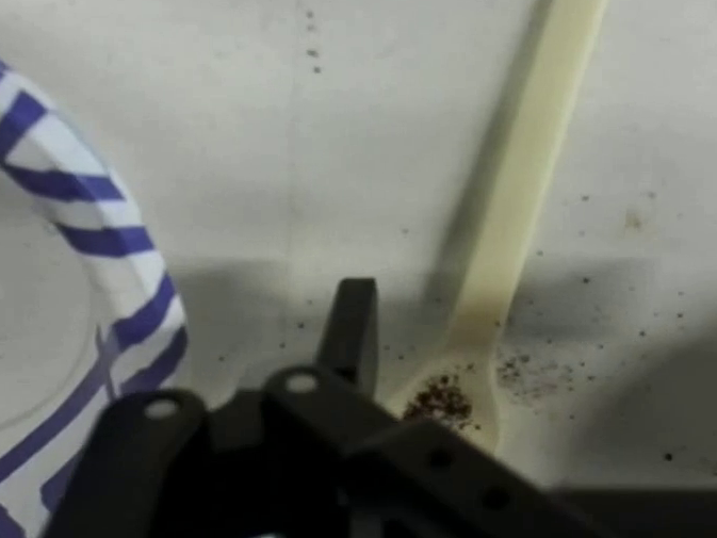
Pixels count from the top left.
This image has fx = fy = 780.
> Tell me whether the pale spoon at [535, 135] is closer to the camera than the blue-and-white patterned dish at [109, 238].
no
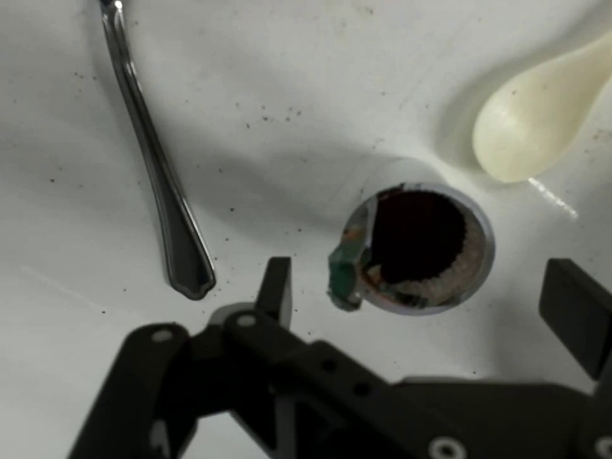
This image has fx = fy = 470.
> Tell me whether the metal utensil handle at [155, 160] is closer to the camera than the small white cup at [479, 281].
no
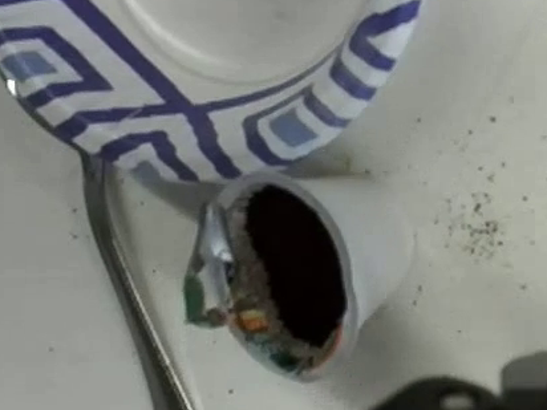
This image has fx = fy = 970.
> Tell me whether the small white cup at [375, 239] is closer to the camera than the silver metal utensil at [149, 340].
yes
